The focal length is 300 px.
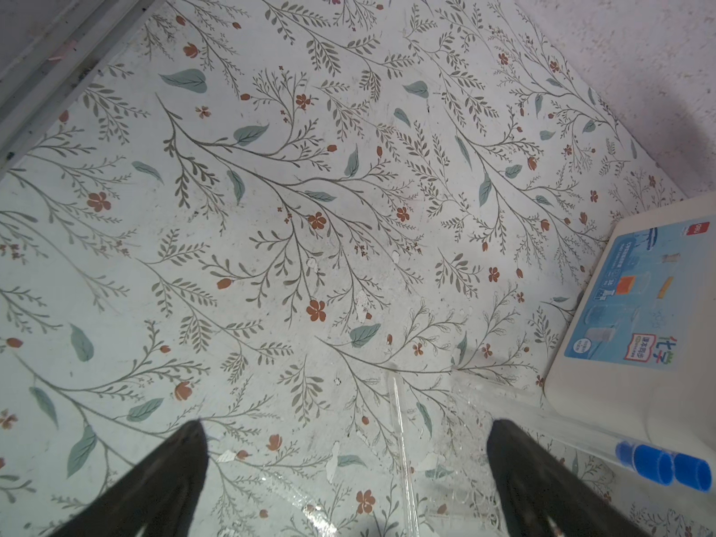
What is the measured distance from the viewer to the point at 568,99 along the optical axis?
420mm

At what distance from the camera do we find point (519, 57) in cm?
39.2

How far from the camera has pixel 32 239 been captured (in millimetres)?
200

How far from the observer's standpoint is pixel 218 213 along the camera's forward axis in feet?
0.801

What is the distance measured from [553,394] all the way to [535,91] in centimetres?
35.3

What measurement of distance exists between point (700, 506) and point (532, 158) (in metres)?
0.529

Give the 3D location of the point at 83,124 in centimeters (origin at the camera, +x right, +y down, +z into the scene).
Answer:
(-20.2, -10.0, 21.6)

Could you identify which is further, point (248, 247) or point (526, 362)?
point (526, 362)

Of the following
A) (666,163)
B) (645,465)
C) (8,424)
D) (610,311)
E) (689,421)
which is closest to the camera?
(645,465)

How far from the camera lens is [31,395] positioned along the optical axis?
7.59 inches

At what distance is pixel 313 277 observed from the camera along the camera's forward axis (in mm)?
268

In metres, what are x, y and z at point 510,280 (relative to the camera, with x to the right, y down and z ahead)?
(0.176, 0.013, 0.352)

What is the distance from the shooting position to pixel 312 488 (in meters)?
0.253

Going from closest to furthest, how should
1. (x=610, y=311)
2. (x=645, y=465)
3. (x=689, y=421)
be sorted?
1. (x=645, y=465)
2. (x=689, y=421)
3. (x=610, y=311)

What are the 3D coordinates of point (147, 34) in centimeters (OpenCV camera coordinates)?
(-16.9, -17.7, 23.7)

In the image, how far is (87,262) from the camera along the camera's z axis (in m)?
0.210

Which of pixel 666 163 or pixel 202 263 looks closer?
pixel 202 263

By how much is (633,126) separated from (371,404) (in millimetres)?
587

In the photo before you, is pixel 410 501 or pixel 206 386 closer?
pixel 206 386

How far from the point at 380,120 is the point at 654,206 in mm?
464

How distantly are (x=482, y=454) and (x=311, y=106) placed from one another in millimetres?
369

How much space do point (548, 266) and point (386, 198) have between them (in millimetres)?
228

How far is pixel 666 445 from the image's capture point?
0.241 metres
